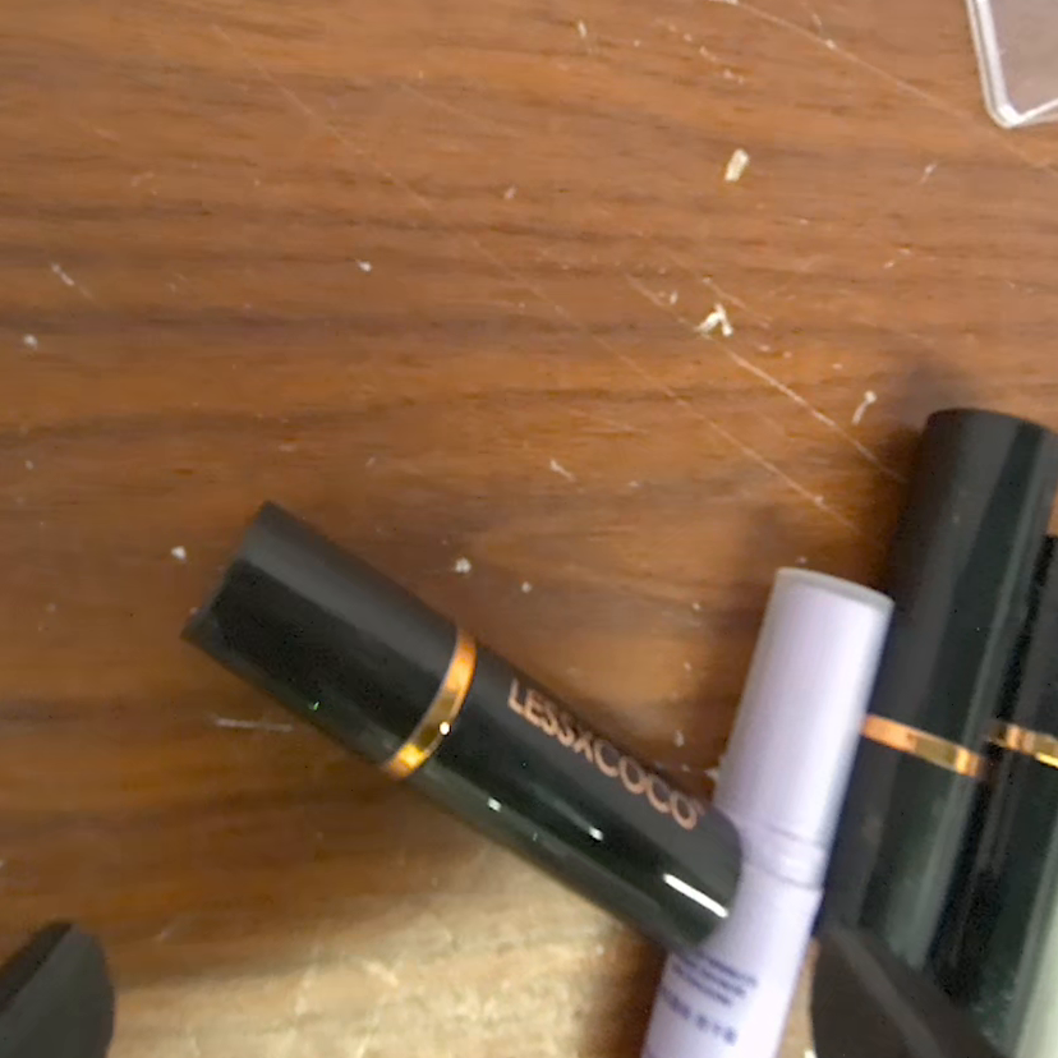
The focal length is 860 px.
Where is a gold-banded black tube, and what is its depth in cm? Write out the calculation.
Location: (468, 740)
Edge pixels: (226, 569), (732, 908)
Size in the image = √((732 − 226)² + (908 − 569)²) = 609 px
True size ≈ 8.1 cm
Depth = focal length × true size ÷ size in the image = 860 × 8.1 ÷ 609 = 11.4 cm
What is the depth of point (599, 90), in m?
0.134
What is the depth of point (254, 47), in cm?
12.1
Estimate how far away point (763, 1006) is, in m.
0.122
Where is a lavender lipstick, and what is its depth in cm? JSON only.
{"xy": [746, 900], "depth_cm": 12.3}
